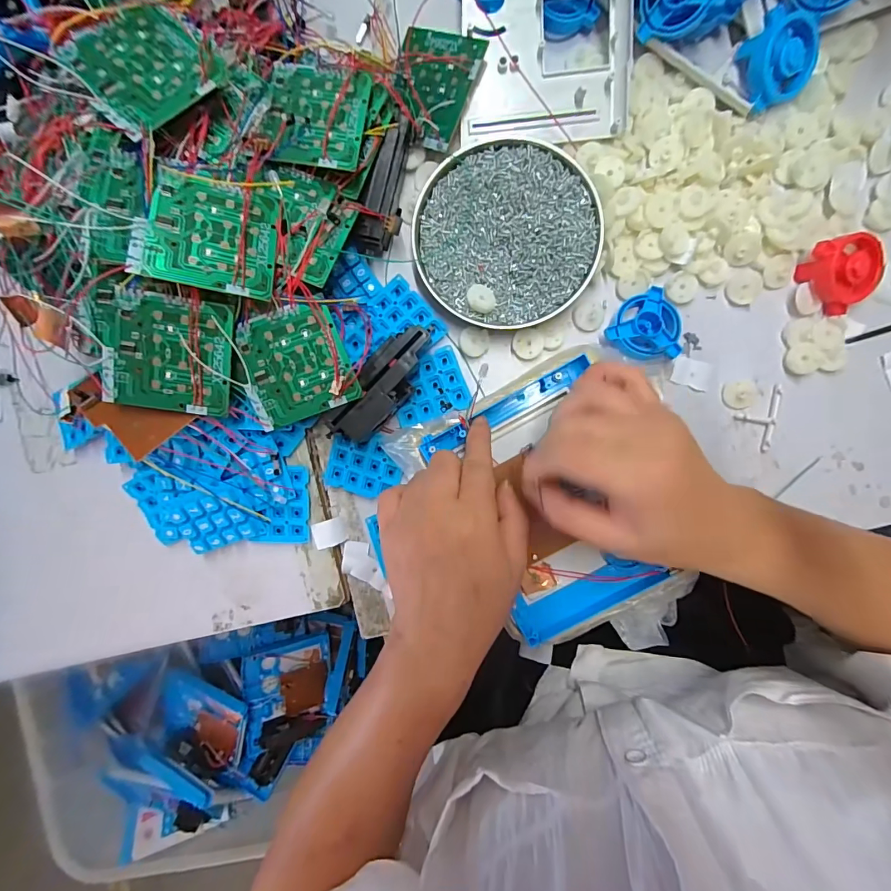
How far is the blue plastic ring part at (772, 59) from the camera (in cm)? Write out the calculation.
Edge pixels: (777, 6), (777, 105)
Real span ≈ 7.0 cm
Span in pixels = 105 − 6 = 99 px
Focal length ≈ 430 px
Distance = focal length × real span ÷ span in pixels = 430 × 7.0 ÷ 99 = 30.4 cm
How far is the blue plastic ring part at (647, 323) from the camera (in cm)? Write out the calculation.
Edge pixels: (603, 332), (682, 332)
Real span ≈ 6.0 cm
Span in pixels = 682 − 603 = 79 px
Distance = focal length × real span ÷ span in pixels = 430 × 6.0 ÷ 79 = 32.7 cm
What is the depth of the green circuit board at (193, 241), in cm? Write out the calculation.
Edge pixels: (133, 230), (275, 264)
Real span ≈ 8.8 cm
Span in pixels = √((275 − 133)² + (264 − 230)²) = 146 px
Distance = focal length × real span ÷ span in pixels = 430 × 8.8 ÷ 146 = 25.9 cm
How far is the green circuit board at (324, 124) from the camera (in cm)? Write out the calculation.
Edge pixels: (262, 120), (363, 135)
Real span ≈ 6.8 cm
Span in pixels = √((363 − 262)² + (135 − 120)²) = 102 px
Distance = focal length × real span ÷ span in pixels = 430 × 6.8 ÷ 102 = 28.7 cm
